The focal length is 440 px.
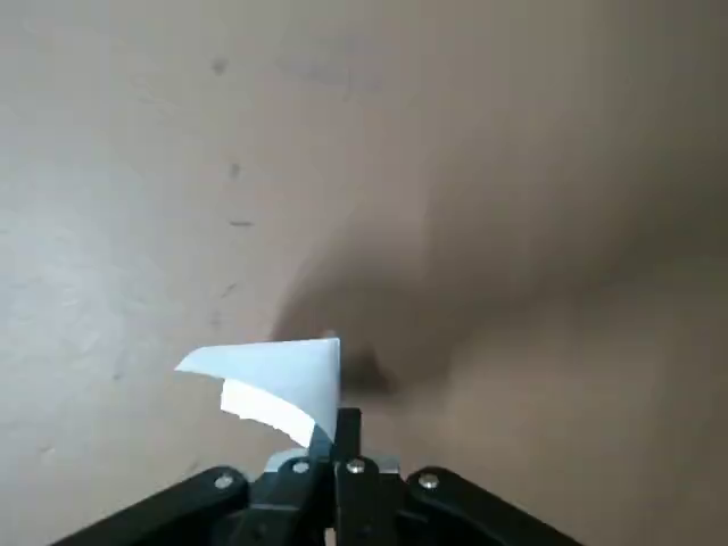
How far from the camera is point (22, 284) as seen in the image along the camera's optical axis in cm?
16.7

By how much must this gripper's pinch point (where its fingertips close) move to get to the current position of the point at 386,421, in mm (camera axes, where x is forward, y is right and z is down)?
(24, 17, 5)

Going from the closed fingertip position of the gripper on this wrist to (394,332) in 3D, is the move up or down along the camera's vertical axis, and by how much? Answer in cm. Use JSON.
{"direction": "up", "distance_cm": 3.3}

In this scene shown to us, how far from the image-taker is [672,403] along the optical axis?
0.569 feet

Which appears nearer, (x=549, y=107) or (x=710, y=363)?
(x=549, y=107)

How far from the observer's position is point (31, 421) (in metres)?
0.184

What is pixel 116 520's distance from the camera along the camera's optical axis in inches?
3.50

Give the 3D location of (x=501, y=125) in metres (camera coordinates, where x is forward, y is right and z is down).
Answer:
(0.146, 0.045, -0.050)

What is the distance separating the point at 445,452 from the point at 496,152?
12.0 cm

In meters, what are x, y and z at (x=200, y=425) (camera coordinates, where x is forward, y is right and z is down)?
(0.183, -0.069, 0.063)

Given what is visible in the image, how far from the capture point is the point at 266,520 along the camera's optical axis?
8.1 centimetres

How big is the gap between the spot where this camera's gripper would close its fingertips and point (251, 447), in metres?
0.052

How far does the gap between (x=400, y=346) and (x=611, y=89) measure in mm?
114

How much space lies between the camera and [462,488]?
99 millimetres

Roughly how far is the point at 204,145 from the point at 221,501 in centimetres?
11.2

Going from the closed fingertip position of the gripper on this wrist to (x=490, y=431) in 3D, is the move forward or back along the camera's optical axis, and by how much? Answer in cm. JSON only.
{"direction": "forward", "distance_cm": 2.4}

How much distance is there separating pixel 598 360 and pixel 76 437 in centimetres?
21.7

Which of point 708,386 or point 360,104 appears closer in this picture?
point 360,104

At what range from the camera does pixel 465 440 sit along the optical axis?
0.593 feet

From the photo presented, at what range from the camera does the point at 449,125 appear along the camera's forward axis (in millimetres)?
147

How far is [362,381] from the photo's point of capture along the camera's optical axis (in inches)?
6.86

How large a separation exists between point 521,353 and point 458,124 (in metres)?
0.088

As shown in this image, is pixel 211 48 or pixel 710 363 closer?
pixel 211 48

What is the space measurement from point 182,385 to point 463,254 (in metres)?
0.122

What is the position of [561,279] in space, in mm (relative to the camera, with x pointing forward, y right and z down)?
(161, 72, 2)
